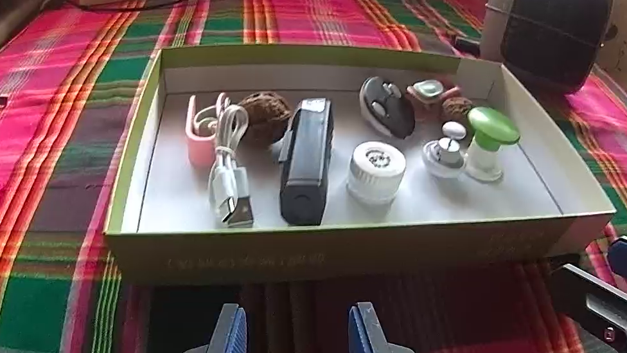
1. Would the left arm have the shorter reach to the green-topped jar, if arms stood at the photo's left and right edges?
no
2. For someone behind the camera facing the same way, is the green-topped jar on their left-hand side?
no
